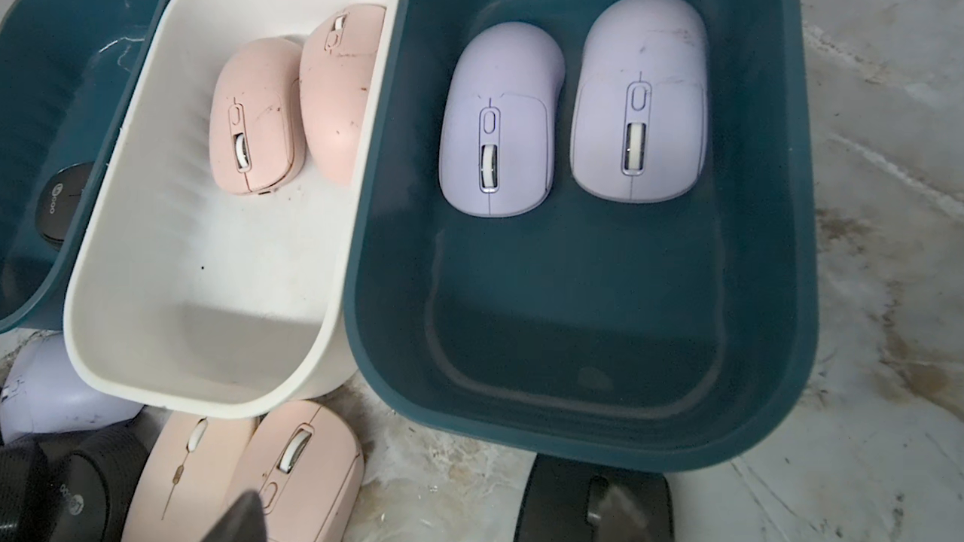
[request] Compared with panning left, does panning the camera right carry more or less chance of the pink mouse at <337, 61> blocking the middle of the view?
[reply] less
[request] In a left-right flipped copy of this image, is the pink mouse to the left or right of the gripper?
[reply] right
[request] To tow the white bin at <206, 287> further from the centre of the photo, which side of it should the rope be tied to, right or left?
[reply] left
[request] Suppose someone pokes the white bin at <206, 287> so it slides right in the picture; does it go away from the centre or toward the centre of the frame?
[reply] toward the centre
